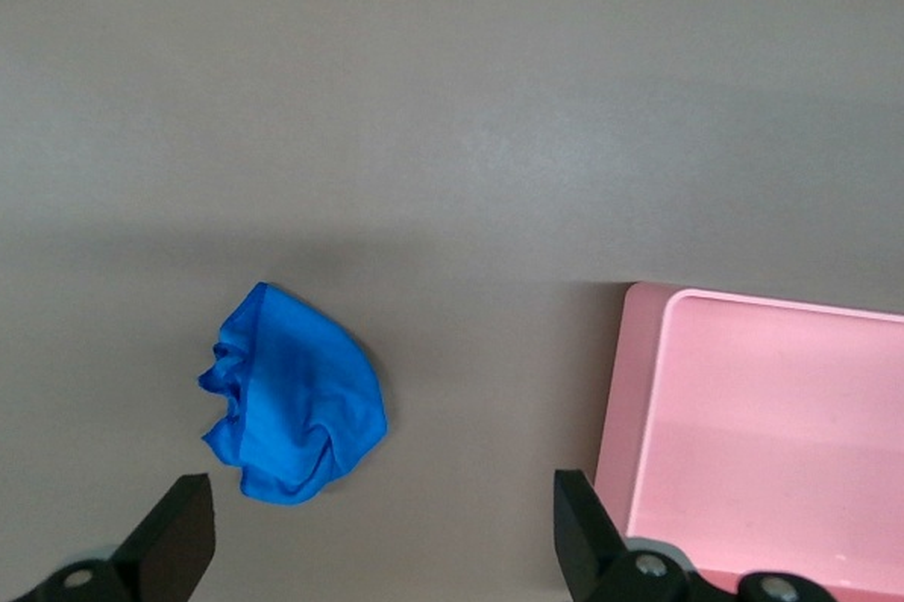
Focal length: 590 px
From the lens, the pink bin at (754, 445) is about 447 millimeters away.
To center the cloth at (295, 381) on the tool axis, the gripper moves 80 millimeters left and 53 millimeters down.
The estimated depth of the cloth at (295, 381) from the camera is 431 millimeters.
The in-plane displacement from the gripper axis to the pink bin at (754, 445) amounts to 269 millimeters right and 108 millimeters down.
